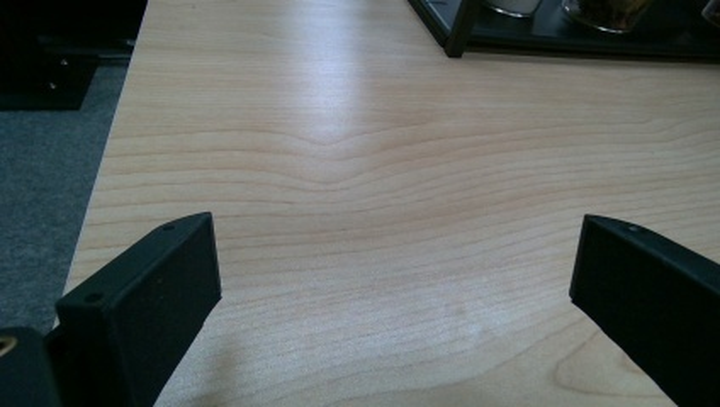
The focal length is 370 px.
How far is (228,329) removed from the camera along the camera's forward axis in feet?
0.371

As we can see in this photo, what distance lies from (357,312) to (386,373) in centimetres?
2.1

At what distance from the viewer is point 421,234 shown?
0.487 feet

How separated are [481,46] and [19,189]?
109.9 cm

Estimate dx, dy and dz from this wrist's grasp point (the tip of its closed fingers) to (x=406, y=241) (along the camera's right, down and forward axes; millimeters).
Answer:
(9, 7, 32)

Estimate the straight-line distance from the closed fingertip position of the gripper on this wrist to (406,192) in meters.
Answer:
0.052

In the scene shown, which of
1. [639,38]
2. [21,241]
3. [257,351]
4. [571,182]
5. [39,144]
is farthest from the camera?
[39,144]

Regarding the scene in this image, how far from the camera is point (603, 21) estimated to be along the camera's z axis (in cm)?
30.8

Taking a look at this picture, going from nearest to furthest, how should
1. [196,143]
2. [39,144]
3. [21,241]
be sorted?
1. [196,143]
2. [21,241]
3. [39,144]

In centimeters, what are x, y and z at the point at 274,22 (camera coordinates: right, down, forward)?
(-5.8, -12.2, 24.7)

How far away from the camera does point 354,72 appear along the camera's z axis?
0.222 meters

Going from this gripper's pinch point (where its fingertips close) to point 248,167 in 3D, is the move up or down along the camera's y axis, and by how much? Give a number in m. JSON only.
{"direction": "up", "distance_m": 0.023}

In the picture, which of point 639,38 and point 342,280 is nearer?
point 342,280

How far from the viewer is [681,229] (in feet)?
0.572

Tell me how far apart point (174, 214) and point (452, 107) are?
0.511 feet

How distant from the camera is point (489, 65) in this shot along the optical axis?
25.4 centimetres

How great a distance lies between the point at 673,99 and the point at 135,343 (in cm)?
34.8

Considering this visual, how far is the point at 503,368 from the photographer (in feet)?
0.387

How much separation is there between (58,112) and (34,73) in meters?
0.157

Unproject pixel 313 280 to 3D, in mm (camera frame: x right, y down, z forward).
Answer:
(-16, 27, 128)

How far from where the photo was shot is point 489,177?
0.178 meters

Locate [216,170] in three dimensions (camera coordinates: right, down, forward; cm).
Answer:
(-6.0, -1.4, 15.4)

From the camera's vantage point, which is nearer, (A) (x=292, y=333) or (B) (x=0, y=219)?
(A) (x=292, y=333)

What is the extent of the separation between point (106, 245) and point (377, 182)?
105 mm

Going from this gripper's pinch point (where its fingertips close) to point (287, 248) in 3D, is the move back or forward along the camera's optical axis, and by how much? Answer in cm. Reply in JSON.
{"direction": "forward", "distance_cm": 2.2}

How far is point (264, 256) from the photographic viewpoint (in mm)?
131

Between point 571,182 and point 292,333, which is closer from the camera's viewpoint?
point 292,333
